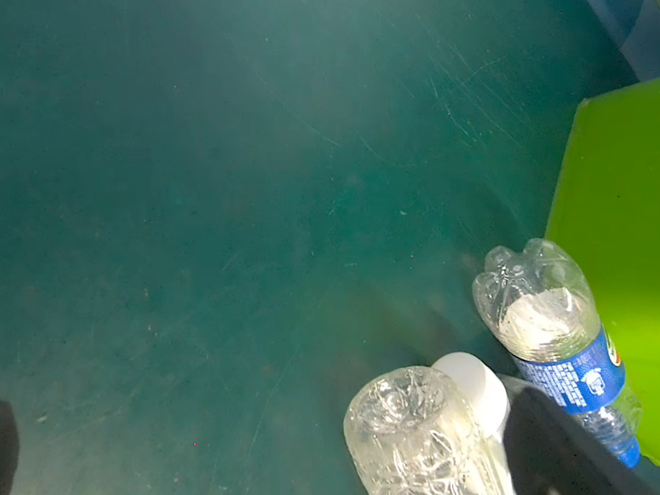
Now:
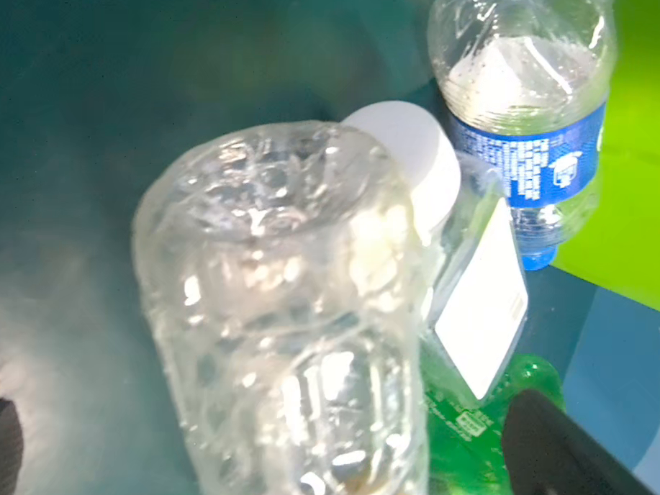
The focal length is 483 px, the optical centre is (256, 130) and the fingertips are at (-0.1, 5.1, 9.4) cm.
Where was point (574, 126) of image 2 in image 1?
[584, 352]
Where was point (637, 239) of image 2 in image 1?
out of view
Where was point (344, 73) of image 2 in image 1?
[428, 332]
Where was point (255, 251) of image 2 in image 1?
[403, 440]
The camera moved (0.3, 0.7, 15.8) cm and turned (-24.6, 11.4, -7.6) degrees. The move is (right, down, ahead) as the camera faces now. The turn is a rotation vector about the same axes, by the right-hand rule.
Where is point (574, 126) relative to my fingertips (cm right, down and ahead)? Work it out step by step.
In image 1: (584, 352)
Lens distortion: small
With the camera's turn undone = (584, 352) rotated by (24.6, -11.4, 7.6) degrees = (422, 149)
Shift in x = 422 - 574 = -152 px
Pixels from centre = 422 - 256 = 166 px
Depth = (focal length · move right - pixels from centre · move ahead) / shift = (483 · 0.3 - 166 · 15.8) / (-152) = (144.9 - 2622.8) / (-152) = -2477.9 / (-152) = 16.3 cm
Right of the camera = (x - centre x) · depth / focal length = (574 - 256) · 16.3 / 483 = 10.7 cm
Down from the camera = (y - centre y) · depth / focal length = (126 - 130) · 16.3 / 483 = -0.1 cm
Offset = (right, down, depth) - fingertips = (10.7, -0.1, 16.3) - (-0.1, 5.1, 9.4) = (10.8, -5.2, 6.9) cm
Would closing now pinch that exact spot? no
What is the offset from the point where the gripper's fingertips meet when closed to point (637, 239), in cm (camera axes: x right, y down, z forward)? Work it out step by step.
In image 1: out of view, so can't triangulate
Depth by eye ≈ 25.3 cm
Right of the camera ≈ 20.0 cm
Down from the camera ≈ 5.3 cm
Offset = (right, down, depth) - fingertips = (20.0, 5.3, 25.3) - (-0.1, 5.1, 9.4) = (20.1, 0.2, 15.9) cm
Would closing now pinch that exact spot? no
